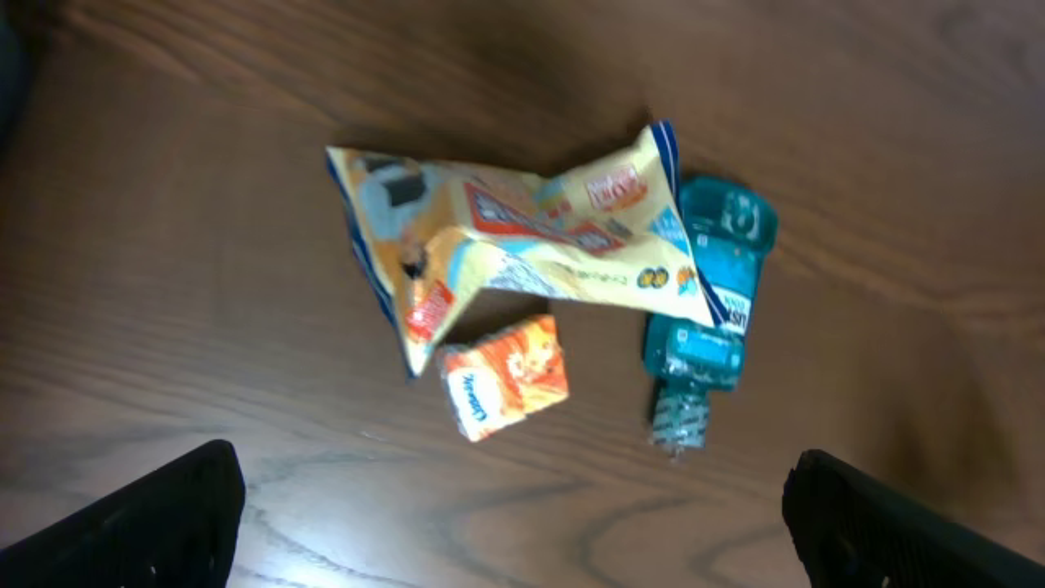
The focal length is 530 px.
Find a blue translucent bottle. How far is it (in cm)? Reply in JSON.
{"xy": [694, 353], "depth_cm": 33.4}
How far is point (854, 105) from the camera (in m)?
0.427
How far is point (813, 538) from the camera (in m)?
0.085
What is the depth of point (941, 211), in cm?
45.2
